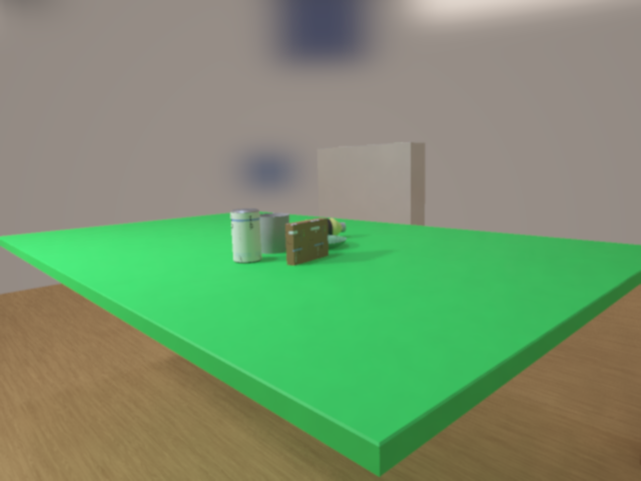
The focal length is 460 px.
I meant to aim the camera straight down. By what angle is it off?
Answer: 81 degrees
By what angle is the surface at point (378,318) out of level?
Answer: 0 degrees
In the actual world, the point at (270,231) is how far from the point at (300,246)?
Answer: 5.6 inches
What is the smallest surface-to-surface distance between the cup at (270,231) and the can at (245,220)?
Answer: 1.7 inches
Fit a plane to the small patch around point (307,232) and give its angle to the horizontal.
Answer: 90 degrees
